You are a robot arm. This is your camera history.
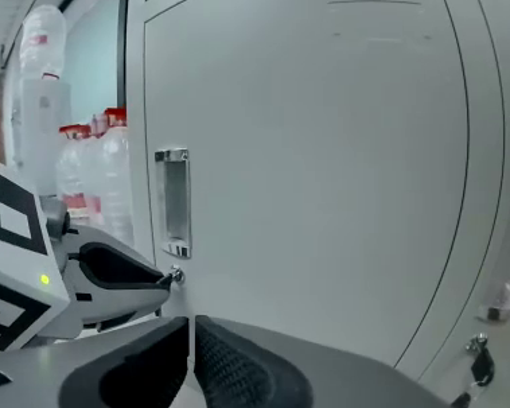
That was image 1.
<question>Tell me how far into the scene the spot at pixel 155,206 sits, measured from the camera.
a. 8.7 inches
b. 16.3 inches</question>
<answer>a.</answer>
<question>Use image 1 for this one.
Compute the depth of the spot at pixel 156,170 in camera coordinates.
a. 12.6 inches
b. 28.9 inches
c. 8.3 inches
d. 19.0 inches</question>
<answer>c.</answer>
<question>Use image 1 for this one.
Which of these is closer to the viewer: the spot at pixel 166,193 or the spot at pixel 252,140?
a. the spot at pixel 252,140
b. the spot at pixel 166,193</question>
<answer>a.</answer>
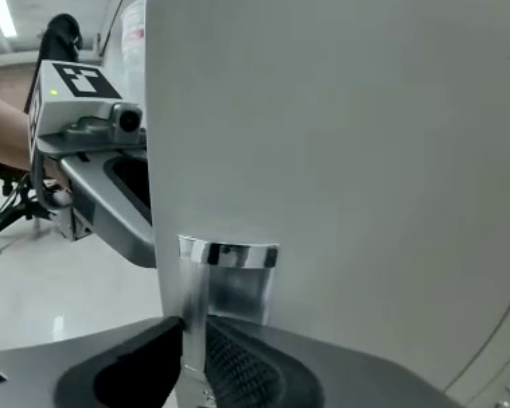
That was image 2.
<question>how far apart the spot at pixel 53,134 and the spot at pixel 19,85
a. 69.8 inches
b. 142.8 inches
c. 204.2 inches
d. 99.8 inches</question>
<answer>c.</answer>
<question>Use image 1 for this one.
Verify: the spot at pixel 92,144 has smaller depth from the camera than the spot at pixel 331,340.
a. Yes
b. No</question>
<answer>b.</answer>
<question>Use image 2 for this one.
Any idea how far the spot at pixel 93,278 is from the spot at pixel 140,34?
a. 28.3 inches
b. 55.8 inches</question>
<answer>b.</answer>
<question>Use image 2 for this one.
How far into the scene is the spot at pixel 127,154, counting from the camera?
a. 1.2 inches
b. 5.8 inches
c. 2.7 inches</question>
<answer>b.</answer>
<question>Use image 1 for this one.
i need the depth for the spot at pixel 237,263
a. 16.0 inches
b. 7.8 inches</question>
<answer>b.</answer>
